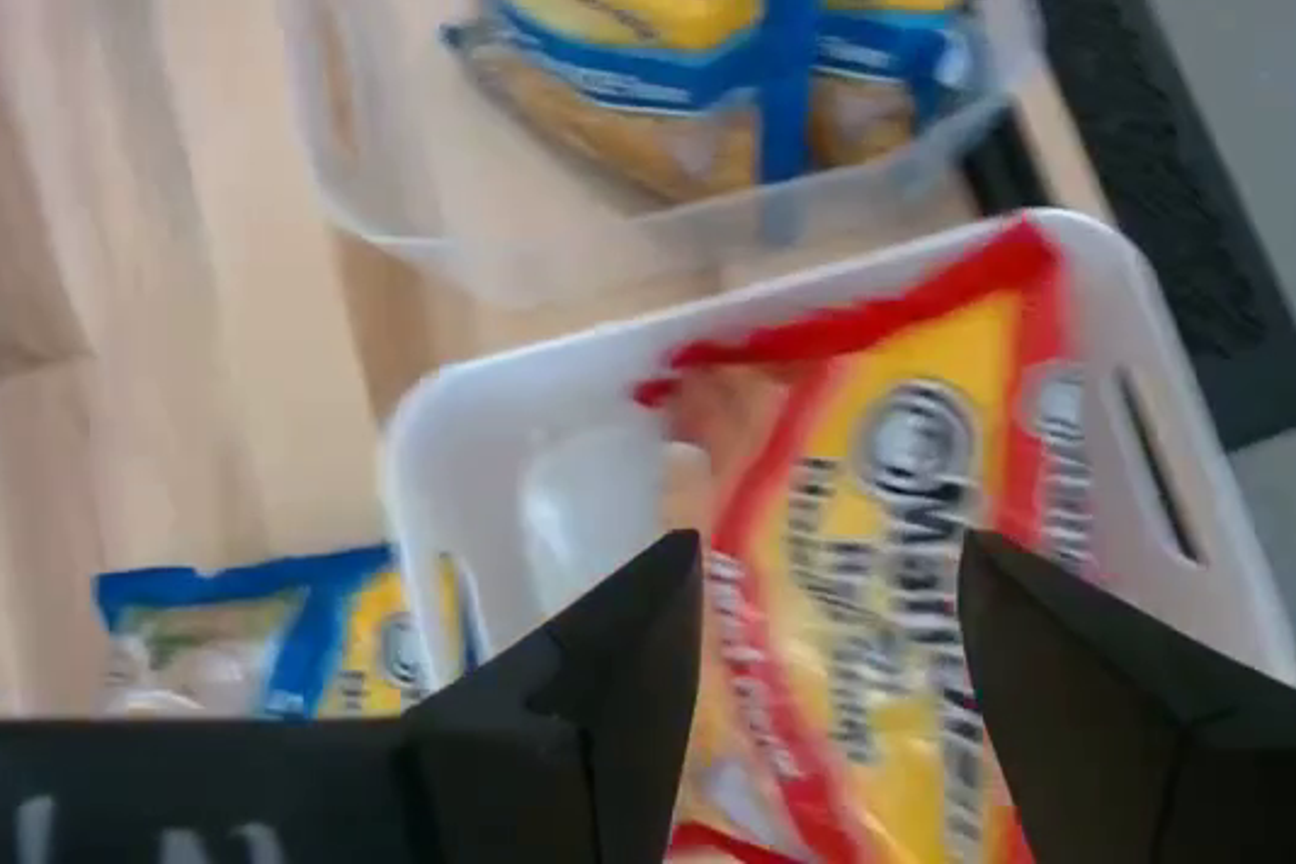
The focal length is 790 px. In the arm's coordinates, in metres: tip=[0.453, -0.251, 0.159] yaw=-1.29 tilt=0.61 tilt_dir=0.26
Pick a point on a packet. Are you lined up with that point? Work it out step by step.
Packet: at (656, 76)
Where the gripper would land if lowered straight down: (801, 592)
Error right in the image ≈ -0.038 m
Error up in the image ≈ 0.143 m
Image right, in the arm's axes = (cos(yaw), sin(yaw)) = (cos(-1.29), sin(-1.29)) = (0.277, -0.961)
Image up, in the arm's axes = (-sin(yaw), cos(yaw)) = (0.961, 0.277)
Move = error right × image right + error up × image up = -0.038 × (0.277, -0.961) + 0.143 × (0.961, 0.277) = (0.127, 0.076) m
Target = tip + move = (0.453, -0.251) + (0.127, 0.076) = (0.580, -0.175) m
Length of the move = √(0.127² + 0.076²) = 0.148 m
Lined up (within 0.02 m)? 0.148 ≥ 0.02, so no
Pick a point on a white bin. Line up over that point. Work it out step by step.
White bin: at (525, 450)
Where the gripper would land if lowered straight down: (801, 592)
Error right in the image ≈ -0.087 m
Error up in the image ≈ 0.051 m
Image right, in the arm's axes = (cos(yaw), sin(yaw)) = (cos(-1.29), sin(-1.29)) = (0.277, -0.961)
Image up, in the arm's axes = (-sin(yaw), cos(yaw)) = (0.961, 0.277)
Move = error right × image right + error up × image up = -0.087 × (0.277, -0.961) + 0.051 × (0.961, 0.277) = (0.025, 0.098) m
Target = tip + move = (0.453, -0.251) + (0.025, 0.098) = (0.478, -0.153) m
Length of the move = √(0.025² + 0.098²) = 0.101 m
Already lined up (within 0.02 m)? 0.101 ≥ 0.02, so no
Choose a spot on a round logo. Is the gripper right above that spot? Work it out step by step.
Round logo: at (913, 450)
Where the gripper would land if lowered straight down: (801, 592)
Error right in the image ≈ 0.024 m
Error up in the image ≈ 0.030 m
Image right, in the arm's axes = (cos(yaw), sin(yaw)) = (cos(-1.29), sin(-1.29)) = (0.277, -0.961)
Image up, in the arm's axes = (-sin(yaw), cos(yaw)) = (0.961, 0.277)
Move = error right × image right + error up × image up = 0.024 × (0.277, -0.961) + 0.030 × (0.961, 0.277) = (0.035, -0.015) m
Target = tip + move = (0.453, -0.251) + (0.035, -0.015) = (0.488, -0.266) m
Length of the move = √(0.035² + (-0.015)²) = 0.038 m
Lined up (within 0.02 m)? 0.038 ≥ 0.02, so no
